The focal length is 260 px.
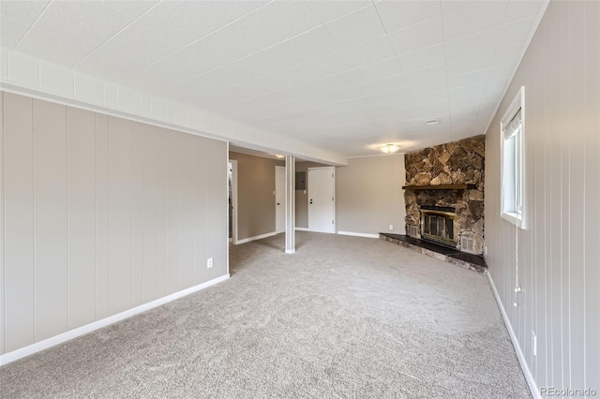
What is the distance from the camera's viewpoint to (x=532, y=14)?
4.62 feet

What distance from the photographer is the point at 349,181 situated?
7137 millimetres

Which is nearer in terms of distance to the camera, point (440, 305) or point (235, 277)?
point (440, 305)

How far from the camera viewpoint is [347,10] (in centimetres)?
136

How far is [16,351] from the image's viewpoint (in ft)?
6.33

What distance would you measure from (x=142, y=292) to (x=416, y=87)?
11.2 feet

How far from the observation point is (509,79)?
218cm

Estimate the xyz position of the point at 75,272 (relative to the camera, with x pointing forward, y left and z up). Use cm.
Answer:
(223, 196, -63)

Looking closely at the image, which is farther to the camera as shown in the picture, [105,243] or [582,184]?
[105,243]

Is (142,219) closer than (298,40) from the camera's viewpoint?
No

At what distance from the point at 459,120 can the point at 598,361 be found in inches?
126

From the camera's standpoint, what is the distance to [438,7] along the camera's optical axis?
134 cm

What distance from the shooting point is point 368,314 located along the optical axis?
2631 millimetres

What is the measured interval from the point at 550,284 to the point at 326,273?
2.82 metres

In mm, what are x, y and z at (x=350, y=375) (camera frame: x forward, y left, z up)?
(1755, -344, -1204)

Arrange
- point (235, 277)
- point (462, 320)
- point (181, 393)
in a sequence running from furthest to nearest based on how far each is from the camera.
point (235, 277) → point (462, 320) → point (181, 393)

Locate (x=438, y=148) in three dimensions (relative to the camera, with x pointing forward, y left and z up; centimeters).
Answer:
(529, -285, 105)

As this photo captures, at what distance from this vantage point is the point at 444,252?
4613mm

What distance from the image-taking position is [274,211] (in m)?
7.32

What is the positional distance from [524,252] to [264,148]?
11.0 feet

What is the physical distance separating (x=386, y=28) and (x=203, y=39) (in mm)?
1118

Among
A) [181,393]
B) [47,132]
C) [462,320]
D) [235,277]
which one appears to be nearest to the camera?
[181,393]

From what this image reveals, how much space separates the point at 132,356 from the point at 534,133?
320 cm
